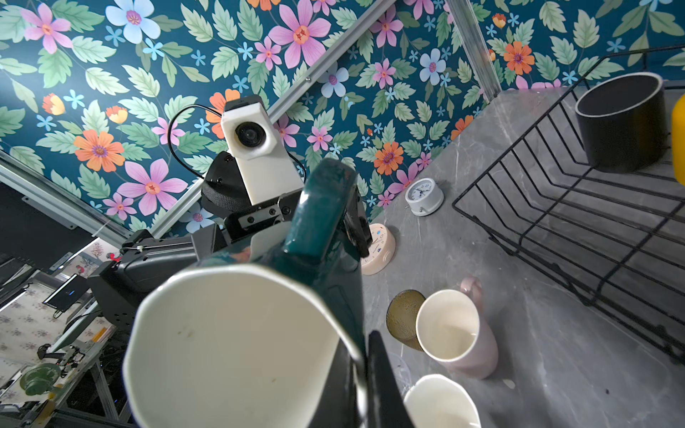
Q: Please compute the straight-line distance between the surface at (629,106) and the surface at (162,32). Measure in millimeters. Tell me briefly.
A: That's roughly 826 millimeters.
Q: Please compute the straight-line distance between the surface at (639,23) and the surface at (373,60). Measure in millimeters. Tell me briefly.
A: That's roughly 513 millimeters.
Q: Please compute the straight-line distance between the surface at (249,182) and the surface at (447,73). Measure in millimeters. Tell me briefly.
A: That's roughly 727 millimeters.
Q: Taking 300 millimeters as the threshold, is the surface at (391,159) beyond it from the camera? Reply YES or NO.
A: YES.
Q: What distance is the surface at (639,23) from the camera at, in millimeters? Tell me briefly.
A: The surface at (639,23) sits about 410 millimeters away.
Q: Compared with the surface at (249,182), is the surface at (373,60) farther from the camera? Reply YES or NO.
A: YES.
